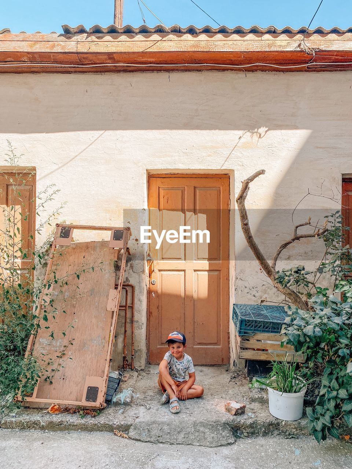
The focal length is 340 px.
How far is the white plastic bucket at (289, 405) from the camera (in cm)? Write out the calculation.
Endpoints: (267, 391), (306, 391)
Actual size: about 33.5 cm
Apparent size = 306 - 267 = 39 px
Distance = focal length * actual size / apparent size = 340 * 33.5 / 39 = 292.1 cm
